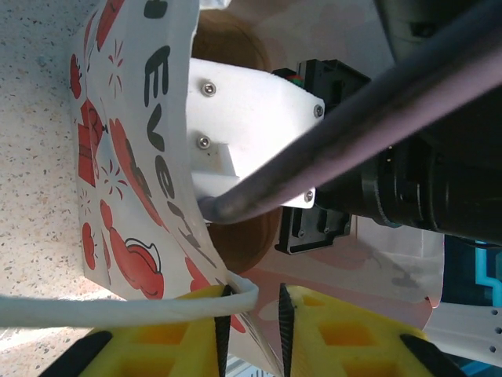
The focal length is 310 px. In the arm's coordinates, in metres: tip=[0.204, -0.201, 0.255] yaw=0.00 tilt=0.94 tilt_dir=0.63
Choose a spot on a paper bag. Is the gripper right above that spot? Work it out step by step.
Paper bag: at (147, 245)
Where the gripper would land: (46, 231)
Error right in the picture ≈ 0.009 m
Error up in the picture ≈ 0.006 m (measured in the arm's xy plane; from this camera angle, the point appears below the landing spot)
Picture right, in the arm's axes = (cos(yaw), sin(yaw)) = (cos(0.00), sin(0.00)) = (1.000, 0.000)
Picture up, in the arm's axes = (-sin(yaw), cos(yaw)) = (0.000, 1.000)
Move = error right · picture right + error up · picture up = 0.009 · (1.000, 0.000) + 0.006 · (0.000, 1.000) = (0.009, 0.006) m
Goal = tip + move = (0.204, -0.201) + (0.009, 0.006) = (0.213, -0.195) m
Length of the move = √(0.009² + 0.006²) = 0.011 m
Lined up (within 0.02 m)? 0.011 < 0.02, so yes
